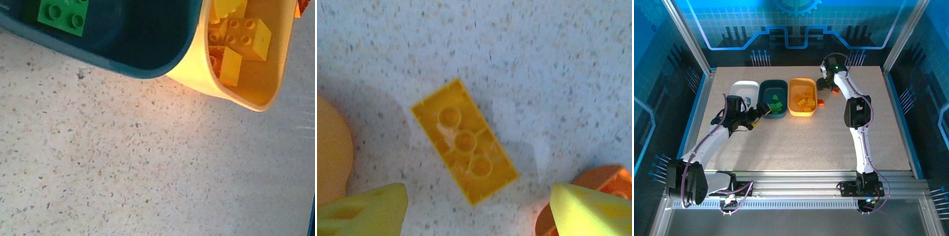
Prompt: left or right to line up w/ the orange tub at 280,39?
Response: right

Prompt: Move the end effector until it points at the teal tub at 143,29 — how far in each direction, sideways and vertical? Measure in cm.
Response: left 1.6; up 1.0

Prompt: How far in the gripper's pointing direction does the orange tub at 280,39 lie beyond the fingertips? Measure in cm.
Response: 28.8

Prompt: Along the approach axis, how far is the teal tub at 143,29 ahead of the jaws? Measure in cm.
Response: 18.0

